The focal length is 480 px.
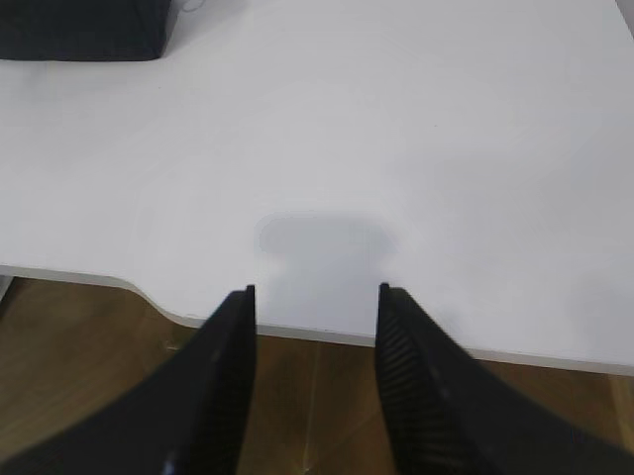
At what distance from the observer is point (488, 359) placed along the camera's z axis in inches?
12.95

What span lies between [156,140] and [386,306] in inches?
14.55

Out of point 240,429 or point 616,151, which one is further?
point 616,151

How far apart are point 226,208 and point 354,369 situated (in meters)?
0.886

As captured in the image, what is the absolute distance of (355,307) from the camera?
337mm

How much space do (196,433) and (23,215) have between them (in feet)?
1.251

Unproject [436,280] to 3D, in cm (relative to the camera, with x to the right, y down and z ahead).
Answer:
(8.4, 4.4, 35.0)

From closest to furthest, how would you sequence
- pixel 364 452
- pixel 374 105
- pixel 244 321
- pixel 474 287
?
pixel 244 321
pixel 474 287
pixel 374 105
pixel 364 452

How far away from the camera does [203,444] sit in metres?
0.071

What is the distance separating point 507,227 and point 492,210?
18mm

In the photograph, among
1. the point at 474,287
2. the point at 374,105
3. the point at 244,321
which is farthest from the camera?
the point at 374,105

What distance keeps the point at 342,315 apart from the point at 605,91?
0.346m

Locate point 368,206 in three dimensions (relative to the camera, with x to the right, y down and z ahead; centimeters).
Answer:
(3.9, -1.1, 38.7)

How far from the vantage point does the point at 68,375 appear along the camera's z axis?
1129 mm

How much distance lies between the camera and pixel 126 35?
471 millimetres

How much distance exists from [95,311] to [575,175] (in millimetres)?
1157

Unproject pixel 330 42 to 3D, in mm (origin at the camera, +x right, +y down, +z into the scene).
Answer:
(12, -187, 512)

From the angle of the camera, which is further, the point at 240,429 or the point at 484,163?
the point at 484,163

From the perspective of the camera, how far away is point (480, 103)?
0.458m

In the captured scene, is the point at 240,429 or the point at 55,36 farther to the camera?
the point at 55,36

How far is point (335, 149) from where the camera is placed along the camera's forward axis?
0.424m

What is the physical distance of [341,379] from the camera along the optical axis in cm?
116.1

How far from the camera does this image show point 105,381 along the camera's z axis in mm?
1121
